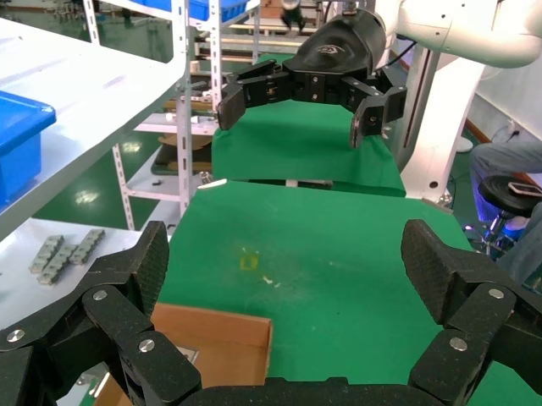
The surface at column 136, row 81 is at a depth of 59.9 centimetres.
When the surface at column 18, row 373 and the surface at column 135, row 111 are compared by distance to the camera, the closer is the surface at column 18, row 373.
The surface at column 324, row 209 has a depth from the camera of 82.0 centimetres.
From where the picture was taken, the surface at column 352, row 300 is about 60.3 centimetres away.
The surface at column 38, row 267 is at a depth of 75.9 centimetres.
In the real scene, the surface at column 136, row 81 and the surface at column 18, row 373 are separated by 59.6 centimetres, point to point.
